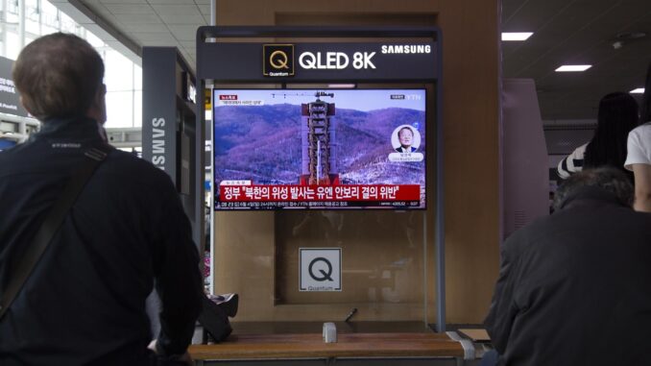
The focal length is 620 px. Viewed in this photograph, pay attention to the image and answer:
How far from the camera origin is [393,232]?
12.9 feet

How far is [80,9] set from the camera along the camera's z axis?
8.35 metres

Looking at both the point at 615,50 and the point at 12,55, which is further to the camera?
the point at 12,55

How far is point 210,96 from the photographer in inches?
149

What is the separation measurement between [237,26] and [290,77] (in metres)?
0.41

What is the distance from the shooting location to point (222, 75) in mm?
3473

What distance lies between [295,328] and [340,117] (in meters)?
1.27

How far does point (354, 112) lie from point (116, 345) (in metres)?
2.48

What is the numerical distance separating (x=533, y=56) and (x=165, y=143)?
930 cm

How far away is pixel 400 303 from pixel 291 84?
154 cm

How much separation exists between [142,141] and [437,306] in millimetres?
1903

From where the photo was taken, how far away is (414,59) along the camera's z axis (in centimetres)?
349

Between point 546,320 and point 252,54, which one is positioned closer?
point 546,320

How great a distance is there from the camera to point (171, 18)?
8969 mm

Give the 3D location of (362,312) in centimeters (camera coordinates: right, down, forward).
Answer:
(23, 81, 387)

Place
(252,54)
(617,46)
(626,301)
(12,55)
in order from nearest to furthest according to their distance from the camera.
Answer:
(626,301) < (252,54) < (617,46) < (12,55)

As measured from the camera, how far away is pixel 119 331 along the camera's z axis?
4.37 ft

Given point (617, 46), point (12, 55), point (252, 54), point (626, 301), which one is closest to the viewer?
point (626, 301)

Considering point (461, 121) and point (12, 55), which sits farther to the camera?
point (12, 55)

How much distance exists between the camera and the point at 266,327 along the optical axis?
3.70m

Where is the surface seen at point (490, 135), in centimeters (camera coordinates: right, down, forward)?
(103, -29, 385)

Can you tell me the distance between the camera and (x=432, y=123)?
3.82 meters

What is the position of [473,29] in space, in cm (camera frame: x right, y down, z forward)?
(94, -97, 389)
